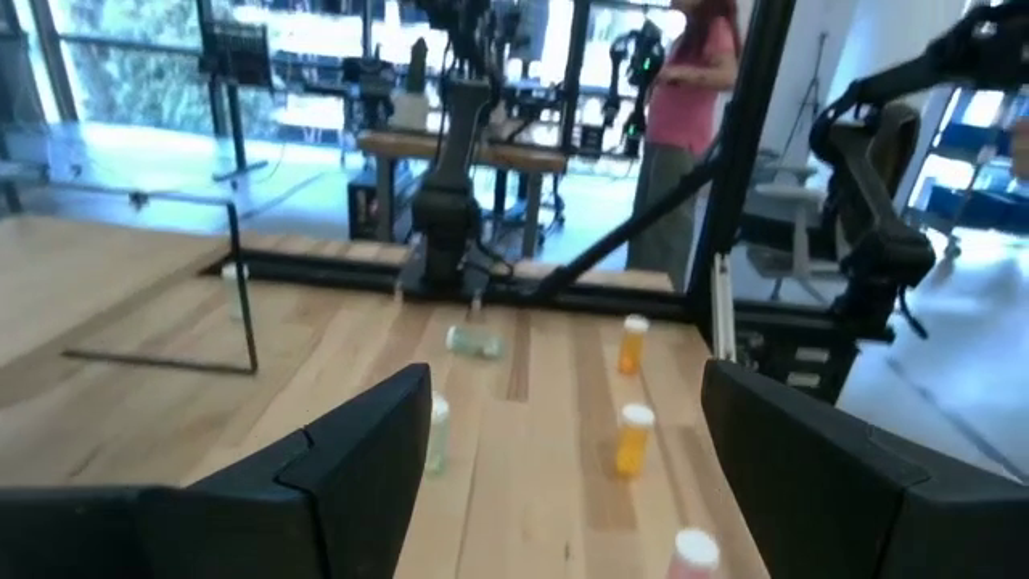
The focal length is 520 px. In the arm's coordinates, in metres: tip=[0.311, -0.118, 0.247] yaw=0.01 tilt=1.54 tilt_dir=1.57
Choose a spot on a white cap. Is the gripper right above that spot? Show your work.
White cap: at (695, 544)
Going straight down, the gripper lands: below the image
Error right in the image ≈ 0.122 m
Error up in the image ≈ 0.144 m
Image right, in the arm's axes = (cos(yaw), sin(yaw)) = (cos(0.01), sin(0.01)) = (1.000, 0.010)
Image up, in the arm's axes = (-sin(yaw), cos(yaw)) = (-0.010, 1.000)
Move = error right · image right + error up · image up = 0.122 · (1.000, 0.010) + 0.144 · (-0.010, 1.000) = (0.121, 0.145) m
Goal = tip + move = (0.311, -0.118) + (0.121, 0.145) = (0.432, 0.027) m
Distance to move = √(0.121² + 0.145²) = 0.189 m
Lined up (within 0.02 m)? 0.189 ≥ 0.02, so no
